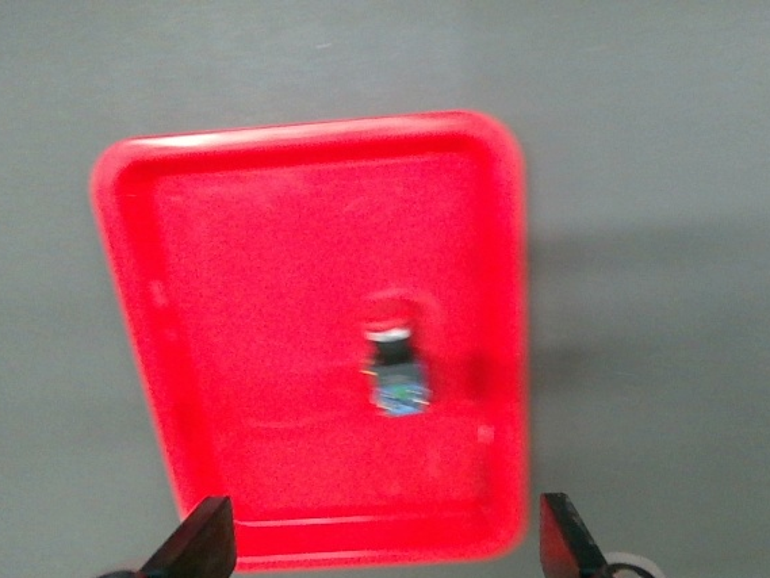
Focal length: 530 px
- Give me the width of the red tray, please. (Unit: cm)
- 27.0 cm
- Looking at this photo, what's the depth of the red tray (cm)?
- 36.5 cm
